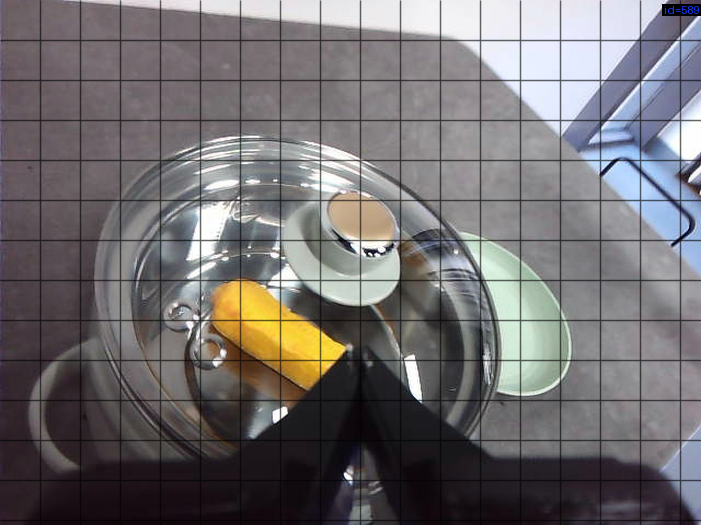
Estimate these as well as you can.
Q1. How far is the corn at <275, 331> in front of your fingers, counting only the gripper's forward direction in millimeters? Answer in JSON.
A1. {"estimate_mm": 178}

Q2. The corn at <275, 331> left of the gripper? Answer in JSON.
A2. {"estimate": true}

